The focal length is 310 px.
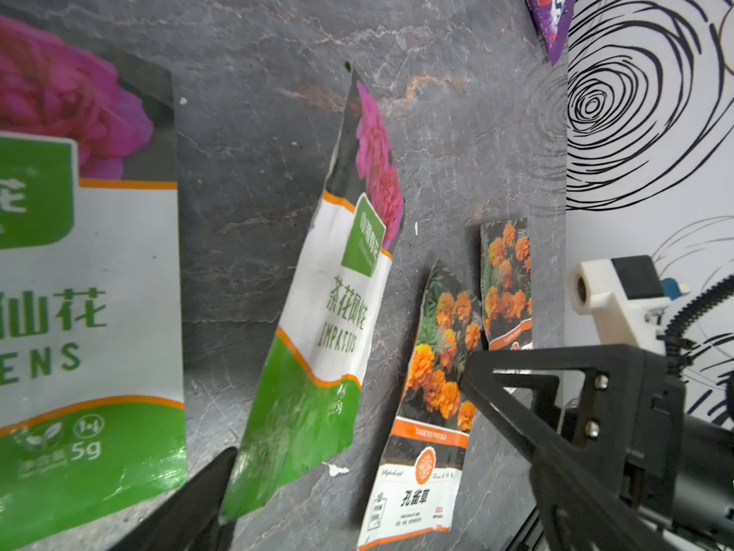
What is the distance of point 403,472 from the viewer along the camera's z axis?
20.2 cm

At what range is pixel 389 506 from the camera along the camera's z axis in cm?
19.6

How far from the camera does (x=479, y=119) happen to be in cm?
26.7

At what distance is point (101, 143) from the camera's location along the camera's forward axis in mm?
108

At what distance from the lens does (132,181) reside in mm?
113

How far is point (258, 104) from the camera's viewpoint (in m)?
0.144

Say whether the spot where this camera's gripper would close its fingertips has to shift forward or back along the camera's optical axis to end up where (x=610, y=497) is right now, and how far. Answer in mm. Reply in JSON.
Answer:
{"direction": "back", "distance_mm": 30}

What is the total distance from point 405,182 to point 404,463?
17.5 cm

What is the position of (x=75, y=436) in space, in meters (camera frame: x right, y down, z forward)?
(-0.094, 0.049, 0.106)

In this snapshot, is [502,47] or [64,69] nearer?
[64,69]

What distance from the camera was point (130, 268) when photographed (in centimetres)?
11.3

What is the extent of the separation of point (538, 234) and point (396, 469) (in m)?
0.301

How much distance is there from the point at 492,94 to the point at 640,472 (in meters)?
0.285

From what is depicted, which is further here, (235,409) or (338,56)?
(338,56)

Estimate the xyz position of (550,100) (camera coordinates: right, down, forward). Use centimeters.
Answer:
(23.4, -20.8, 37.8)

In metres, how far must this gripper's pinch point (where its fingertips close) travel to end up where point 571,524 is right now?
0.050

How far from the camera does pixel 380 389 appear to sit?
0.197 meters

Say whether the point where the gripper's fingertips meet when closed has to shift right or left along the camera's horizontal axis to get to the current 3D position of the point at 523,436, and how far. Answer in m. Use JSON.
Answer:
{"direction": "right", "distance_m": 0.071}

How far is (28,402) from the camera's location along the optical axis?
98 millimetres

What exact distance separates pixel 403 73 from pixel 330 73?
0.203ft

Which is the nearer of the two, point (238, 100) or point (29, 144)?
point (29, 144)

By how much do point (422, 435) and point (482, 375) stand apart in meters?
0.075

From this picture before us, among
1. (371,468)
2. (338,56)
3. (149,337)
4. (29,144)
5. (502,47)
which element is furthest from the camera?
(502,47)

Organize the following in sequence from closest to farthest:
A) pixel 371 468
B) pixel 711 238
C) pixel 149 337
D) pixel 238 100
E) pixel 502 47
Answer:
pixel 149 337
pixel 238 100
pixel 371 468
pixel 502 47
pixel 711 238

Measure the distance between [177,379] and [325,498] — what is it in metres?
0.105

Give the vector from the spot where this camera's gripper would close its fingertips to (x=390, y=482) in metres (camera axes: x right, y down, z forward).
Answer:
(0.009, 0.073, 0.100)

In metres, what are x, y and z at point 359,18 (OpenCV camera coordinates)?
(-0.003, -0.139, 0.180)
